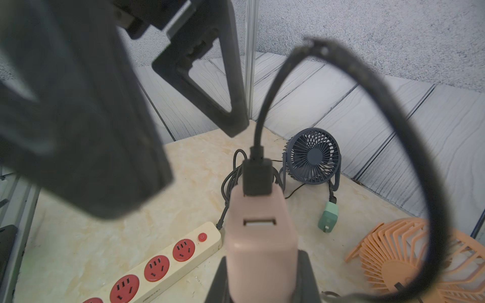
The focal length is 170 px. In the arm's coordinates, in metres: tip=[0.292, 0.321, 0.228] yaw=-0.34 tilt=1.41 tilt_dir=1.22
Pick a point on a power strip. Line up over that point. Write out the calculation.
Power strip: pixel (137, 287)
Spot straight below the gripper: below the image
Error right in the image ≈ -0.146 m
Error up in the image ≈ 0.051 m
Image right, in the arm's axes = (cos(yaw), sin(yaw)) = (cos(-0.34), sin(-0.34)) = (0.943, -0.333)
Image up, in the arm's axes = (-sin(yaw), cos(yaw)) = (0.333, 0.943)
Move = error right × image right + error up × image up = -0.146 × (0.943, -0.333) + 0.051 × (0.333, 0.943) = (-0.121, 0.097) m
New position = tip + move = (0.292, 0.321) + (-0.121, 0.097) = (0.171, 0.418) m
Length of the move = √((-0.121)² + 0.097²) = 0.155 m
Already lined up (within 0.02 m)? 0.155 ≥ 0.02, so no
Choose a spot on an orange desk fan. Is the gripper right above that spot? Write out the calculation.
Orange desk fan: pixel (391, 249)
Spot straight below the gripper: below the image
Error right in the image ≈ 0.206 m
Error up in the image ≈ 0.077 m
Image right, in the arm's axes = (cos(yaw), sin(yaw)) = (cos(-0.34), sin(-0.34)) = (0.943, -0.333)
Image up, in the arm's axes = (-sin(yaw), cos(yaw)) = (0.333, 0.943)
Move = error right × image right + error up × image up = 0.206 × (0.943, -0.333) + 0.077 × (0.333, 0.943) = (0.220, 0.004) m
New position = tip + move = (0.292, 0.321) + (0.220, 0.004) = (0.512, 0.325) m
Length of the move = √(0.220² + 0.004²) = 0.220 m
Lined up (within 0.02 m)? 0.220 ≥ 0.02, so no
